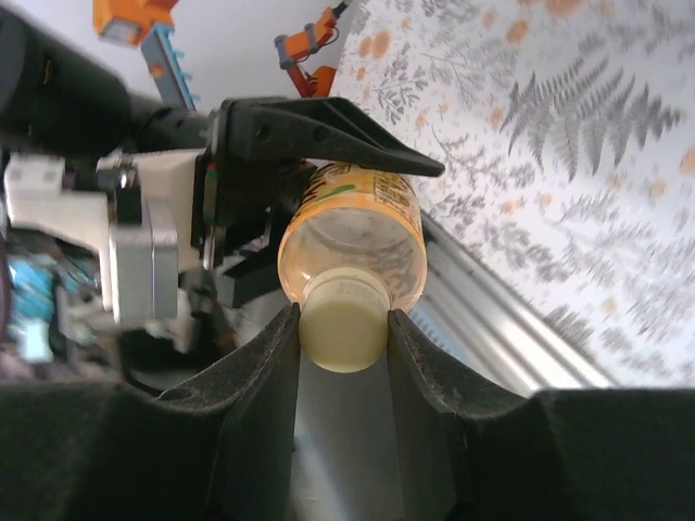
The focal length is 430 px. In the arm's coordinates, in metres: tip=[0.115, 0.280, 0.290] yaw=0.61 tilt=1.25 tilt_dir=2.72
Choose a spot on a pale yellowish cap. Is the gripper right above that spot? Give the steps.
Pale yellowish cap: pixel (343, 323)
Spot straight below the gripper: (675, 305)
Error right in the picture ~ 0.011 m (as if seen from straight overhead; perspective puts the point's pixel left of the landing spot)
Error up in the picture ~ -0.003 m
Picture right, in the arm's axes = (cos(yaw), sin(yaw)) = (cos(0.61), sin(0.61)) = (0.820, 0.573)
Picture up, in the arm's axes = (-sin(yaw), cos(yaw)) = (-0.573, 0.820)
Move = error right * picture right + error up * picture up = 0.011 * (0.820, 0.573) + (-0.003) * (-0.573, 0.820) = (0.011, 0.004) m
Target = tip + move = (0.115, 0.280) + (0.011, 0.004) = (0.126, 0.284) m
Distance to move = sqrt(0.011**2 + 0.004**2) = 0.012 m
Lined up (within 0.02 m)? 0.012 < 0.02, so yes
